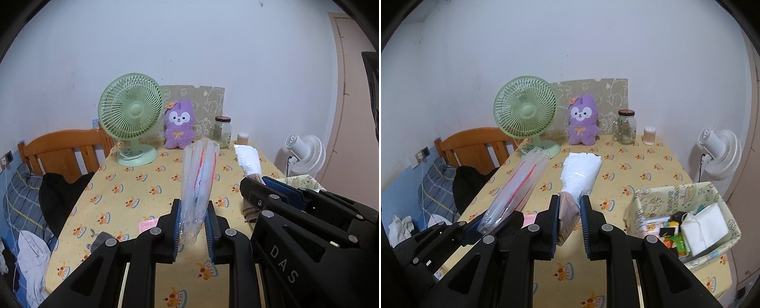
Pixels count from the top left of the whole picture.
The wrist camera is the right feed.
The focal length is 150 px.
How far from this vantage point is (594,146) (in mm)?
606

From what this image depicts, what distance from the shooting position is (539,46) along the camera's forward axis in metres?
0.511

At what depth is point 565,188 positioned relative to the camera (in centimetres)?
12.2

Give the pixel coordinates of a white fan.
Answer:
[719, 151]

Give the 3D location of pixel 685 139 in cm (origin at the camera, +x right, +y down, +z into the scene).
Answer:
(65.2, -13.5, 62.5)

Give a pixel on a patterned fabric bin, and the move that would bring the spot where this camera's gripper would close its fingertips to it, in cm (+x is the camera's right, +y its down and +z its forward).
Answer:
(679, 196), offset (21.4, 2.9, 9.1)

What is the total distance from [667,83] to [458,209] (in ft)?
4.257

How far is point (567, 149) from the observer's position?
0.617m

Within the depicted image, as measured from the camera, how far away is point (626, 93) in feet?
1.917

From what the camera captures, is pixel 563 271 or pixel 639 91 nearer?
pixel 563 271

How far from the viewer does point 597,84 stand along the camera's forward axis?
23.06 inches

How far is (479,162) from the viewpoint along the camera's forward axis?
2.994ft

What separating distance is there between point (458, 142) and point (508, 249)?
112.9 centimetres

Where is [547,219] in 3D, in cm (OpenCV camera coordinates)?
(-1.4, 3.6, 8.6)

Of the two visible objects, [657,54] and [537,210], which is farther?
[657,54]

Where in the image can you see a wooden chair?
(475, 146)

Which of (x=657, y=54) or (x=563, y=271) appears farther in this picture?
(x=657, y=54)

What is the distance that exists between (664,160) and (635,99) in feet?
1.048

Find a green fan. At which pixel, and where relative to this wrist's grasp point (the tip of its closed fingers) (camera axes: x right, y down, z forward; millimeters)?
(526, 114), offset (-132, -188, 289)

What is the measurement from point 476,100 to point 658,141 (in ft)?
3.348

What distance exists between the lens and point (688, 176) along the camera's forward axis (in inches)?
14.24
